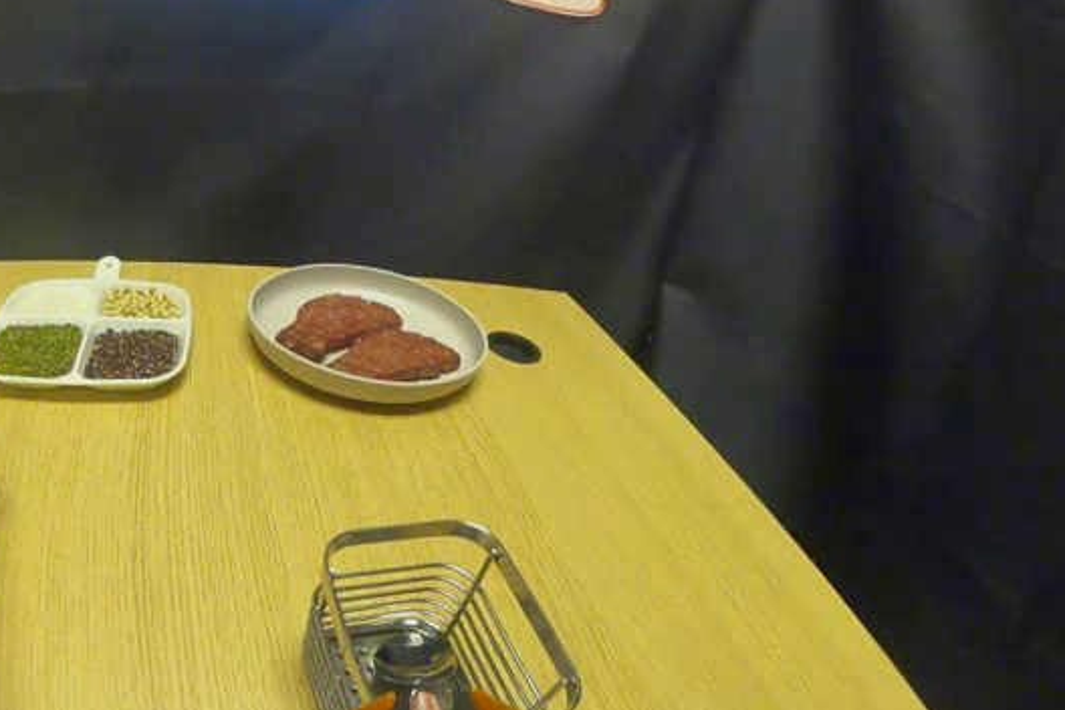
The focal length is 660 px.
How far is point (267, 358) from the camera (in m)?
0.503
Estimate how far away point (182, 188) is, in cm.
64.3
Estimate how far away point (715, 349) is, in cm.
93.5
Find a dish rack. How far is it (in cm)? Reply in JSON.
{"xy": [412, 622], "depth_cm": 29.6}
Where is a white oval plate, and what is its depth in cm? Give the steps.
Location: (430, 313)
Opposite edges: (248, 311), (484, 358)
Apparent size = √((484 - 248)² + (358 - 311)²) = 241 px
True size ≈ 20.1 cm
Depth = focal length · true size / apparent size = 660 · 20.1 / 241 = 55.0 cm
